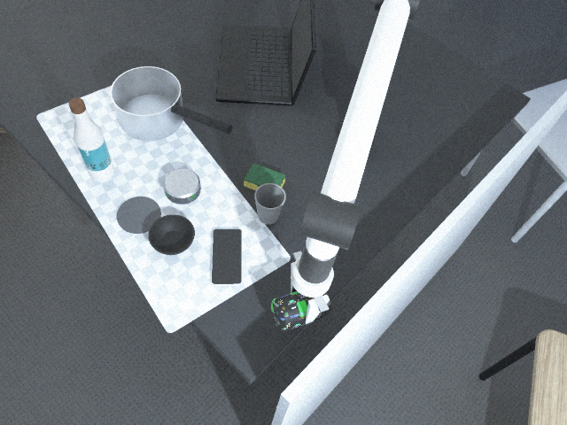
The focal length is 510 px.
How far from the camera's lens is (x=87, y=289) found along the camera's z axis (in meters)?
1.920

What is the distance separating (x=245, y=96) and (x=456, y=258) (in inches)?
47.98

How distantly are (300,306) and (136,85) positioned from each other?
759mm

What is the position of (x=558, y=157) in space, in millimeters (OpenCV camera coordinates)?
(1002, -202, 1845)

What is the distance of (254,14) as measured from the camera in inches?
62.47

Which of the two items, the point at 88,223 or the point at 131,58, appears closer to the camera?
the point at 131,58

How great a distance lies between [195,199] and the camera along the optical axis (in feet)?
3.922

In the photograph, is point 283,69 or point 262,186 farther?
point 283,69

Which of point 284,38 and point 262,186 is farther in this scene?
point 284,38

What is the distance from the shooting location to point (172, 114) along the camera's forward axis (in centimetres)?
124.8

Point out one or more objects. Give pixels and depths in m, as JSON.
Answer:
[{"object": "cup", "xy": [269, 200], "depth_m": 1.184}, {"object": "laptop", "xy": [267, 60], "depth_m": 1.460}, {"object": "coaster", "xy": [138, 214], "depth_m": 1.163}, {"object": "pot", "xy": [152, 98], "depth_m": 1.357}]

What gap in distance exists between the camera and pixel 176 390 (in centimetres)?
174.8

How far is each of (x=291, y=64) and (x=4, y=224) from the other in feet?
4.499

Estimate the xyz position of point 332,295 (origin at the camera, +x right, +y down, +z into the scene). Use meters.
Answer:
(0.107, 0.180, 1.099)

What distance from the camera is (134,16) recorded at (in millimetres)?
1538

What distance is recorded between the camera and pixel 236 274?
1098mm

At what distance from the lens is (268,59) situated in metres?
1.464

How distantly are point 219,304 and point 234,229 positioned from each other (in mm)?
179
